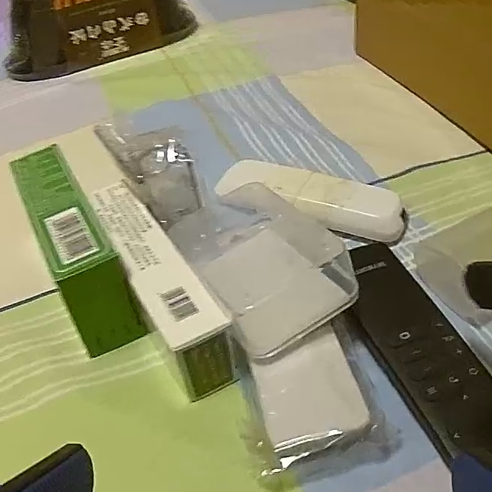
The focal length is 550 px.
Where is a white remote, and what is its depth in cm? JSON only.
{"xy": [317, 199], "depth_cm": 30.6}
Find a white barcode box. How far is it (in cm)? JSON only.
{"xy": [162, 273], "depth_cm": 23.7}
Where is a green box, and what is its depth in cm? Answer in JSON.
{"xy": [73, 244], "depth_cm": 22.8}
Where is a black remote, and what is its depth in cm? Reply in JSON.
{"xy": [442, 362], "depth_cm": 22.8}
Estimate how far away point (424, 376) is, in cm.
22.4
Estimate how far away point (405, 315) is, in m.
0.25
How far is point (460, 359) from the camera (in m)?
0.23
